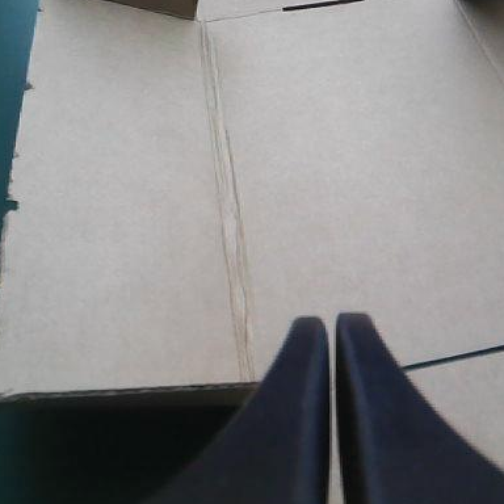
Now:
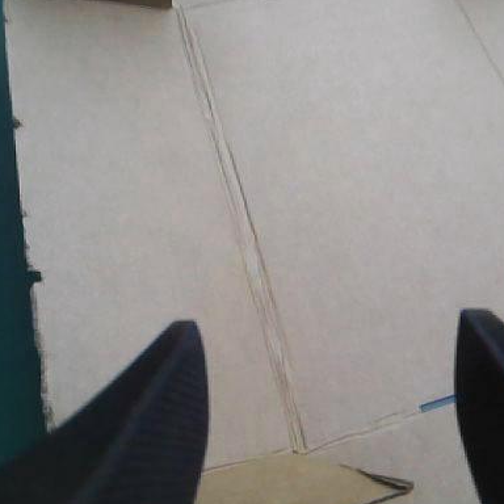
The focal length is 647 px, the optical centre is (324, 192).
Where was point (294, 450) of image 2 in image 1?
hidden
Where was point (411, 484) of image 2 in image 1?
hidden
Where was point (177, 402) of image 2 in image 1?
on the gripper
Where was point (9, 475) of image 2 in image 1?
on the gripper
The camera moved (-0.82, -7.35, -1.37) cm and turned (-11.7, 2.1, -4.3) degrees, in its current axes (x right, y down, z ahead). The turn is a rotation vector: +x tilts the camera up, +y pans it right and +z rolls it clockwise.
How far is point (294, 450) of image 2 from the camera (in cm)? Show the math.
Match in image 1: hidden, so can't triangulate
Depth by eye: about 28.8 cm
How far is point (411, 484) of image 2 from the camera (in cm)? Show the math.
Match in image 1: hidden, so can't triangulate
Depth by eye: about 28.1 cm
